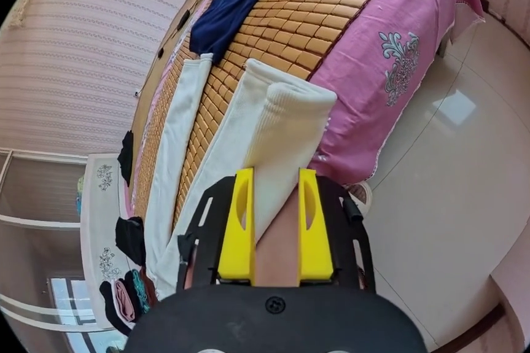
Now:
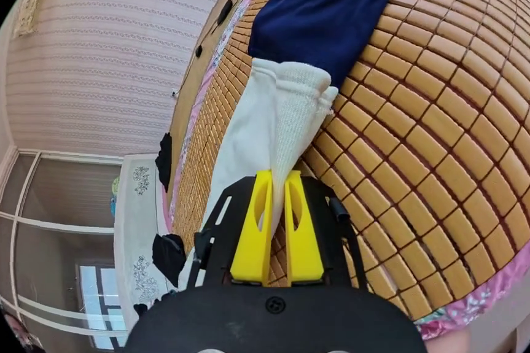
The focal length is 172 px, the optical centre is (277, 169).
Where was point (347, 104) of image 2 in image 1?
[225, 63]
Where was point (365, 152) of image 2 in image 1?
[228, 81]
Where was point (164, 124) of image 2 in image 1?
[126, 122]
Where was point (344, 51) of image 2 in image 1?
[226, 39]
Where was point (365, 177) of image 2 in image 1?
[228, 91]
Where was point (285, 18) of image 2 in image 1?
[205, 26]
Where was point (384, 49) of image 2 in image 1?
[243, 33]
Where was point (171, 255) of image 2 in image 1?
[132, 232]
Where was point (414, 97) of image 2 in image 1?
[248, 49]
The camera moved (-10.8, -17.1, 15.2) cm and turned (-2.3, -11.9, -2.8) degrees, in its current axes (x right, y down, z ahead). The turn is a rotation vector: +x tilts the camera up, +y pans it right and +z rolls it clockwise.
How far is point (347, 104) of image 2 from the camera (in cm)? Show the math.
In image 1: (225, 63)
Lens distortion: too large to triangulate
Depth by eye: about 17.0 cm
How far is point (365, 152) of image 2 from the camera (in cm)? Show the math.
In image 1: (228, 81)
Lens distortion: too large to triangulate
Depth by eye: about 15.5 cm
